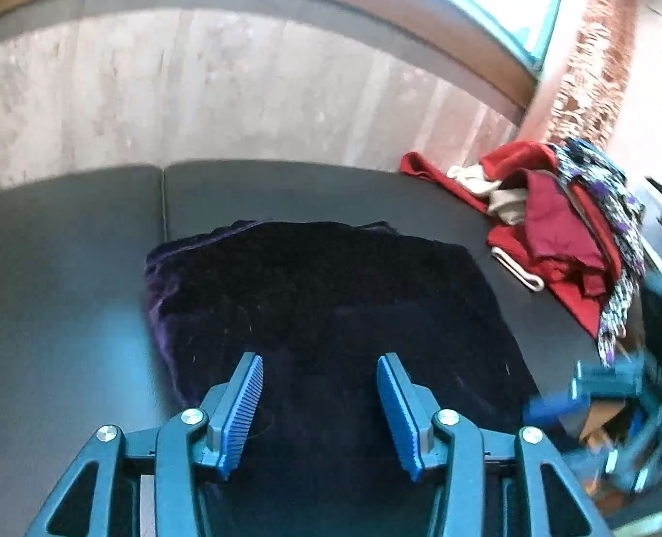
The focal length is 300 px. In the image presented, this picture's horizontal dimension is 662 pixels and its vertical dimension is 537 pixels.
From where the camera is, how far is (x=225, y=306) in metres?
0.170

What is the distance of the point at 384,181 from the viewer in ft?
1.851

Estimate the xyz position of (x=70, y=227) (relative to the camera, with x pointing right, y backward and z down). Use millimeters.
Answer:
(-294, -239, -49)

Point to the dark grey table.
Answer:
(58,281)

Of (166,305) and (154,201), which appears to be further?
(154,201)

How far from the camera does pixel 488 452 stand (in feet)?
0.211

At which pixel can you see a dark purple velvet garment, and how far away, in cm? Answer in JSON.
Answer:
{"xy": [325, 300], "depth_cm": 18.9}

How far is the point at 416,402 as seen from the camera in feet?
0.286

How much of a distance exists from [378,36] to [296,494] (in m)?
0.626

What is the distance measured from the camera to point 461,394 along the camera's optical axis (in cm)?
15.4

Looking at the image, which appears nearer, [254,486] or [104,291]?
[254,486]

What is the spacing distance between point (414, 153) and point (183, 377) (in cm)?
66.6

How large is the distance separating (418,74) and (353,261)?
0.529 metres

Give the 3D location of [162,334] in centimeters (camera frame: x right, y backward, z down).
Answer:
(-9.6, -14.8, 3.8)

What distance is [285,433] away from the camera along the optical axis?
4.73 inches

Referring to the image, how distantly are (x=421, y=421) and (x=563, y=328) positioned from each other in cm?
46.5

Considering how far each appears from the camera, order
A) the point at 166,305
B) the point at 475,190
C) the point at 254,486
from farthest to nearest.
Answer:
1. the point at 475,190
2. the point at 166,305
3. the point at 254,486

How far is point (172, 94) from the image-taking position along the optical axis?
0.351 meters

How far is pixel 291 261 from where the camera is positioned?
20.9cm
